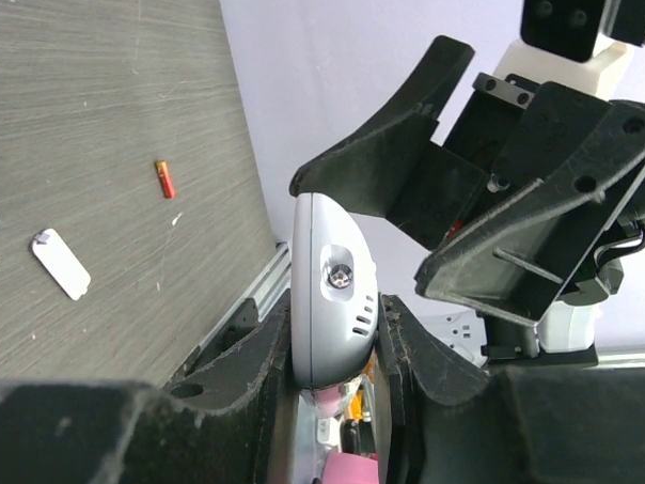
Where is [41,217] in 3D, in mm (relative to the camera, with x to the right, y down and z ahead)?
(-221, -19, 376)

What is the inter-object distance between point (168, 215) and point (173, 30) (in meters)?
0.245

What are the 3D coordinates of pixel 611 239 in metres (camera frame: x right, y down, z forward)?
(0.191, -0.001, 0.291)

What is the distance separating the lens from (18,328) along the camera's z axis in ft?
1.141

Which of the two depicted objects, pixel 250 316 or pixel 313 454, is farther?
pixel 313 454

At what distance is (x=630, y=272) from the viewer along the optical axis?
777mm

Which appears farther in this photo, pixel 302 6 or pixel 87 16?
pixel 302 6

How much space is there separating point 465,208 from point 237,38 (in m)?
0.670

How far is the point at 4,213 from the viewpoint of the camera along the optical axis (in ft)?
1.137

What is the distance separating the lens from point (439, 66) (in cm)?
23.0

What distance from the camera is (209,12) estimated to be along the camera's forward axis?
27.73 inches

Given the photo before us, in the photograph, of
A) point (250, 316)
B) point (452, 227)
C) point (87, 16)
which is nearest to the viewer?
point (452, 227)

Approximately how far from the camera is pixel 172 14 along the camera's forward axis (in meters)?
0.597

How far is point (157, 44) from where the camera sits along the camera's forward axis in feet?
1.829

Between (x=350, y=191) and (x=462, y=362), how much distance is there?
0.147 m

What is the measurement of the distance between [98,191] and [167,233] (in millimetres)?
110

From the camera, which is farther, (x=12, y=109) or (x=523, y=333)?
(x=523, y=333)

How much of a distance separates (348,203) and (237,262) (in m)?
0.500

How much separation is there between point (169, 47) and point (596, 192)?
21.89 inches

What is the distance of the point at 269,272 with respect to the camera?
81.3cm

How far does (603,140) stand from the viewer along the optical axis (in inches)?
6.96

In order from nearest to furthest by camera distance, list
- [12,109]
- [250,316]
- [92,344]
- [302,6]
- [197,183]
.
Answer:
[12,109] → [92,344] → [197,183] → [250,316] → [302,6]

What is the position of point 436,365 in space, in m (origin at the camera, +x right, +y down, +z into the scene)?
(0.020, 0.022, 0.080)
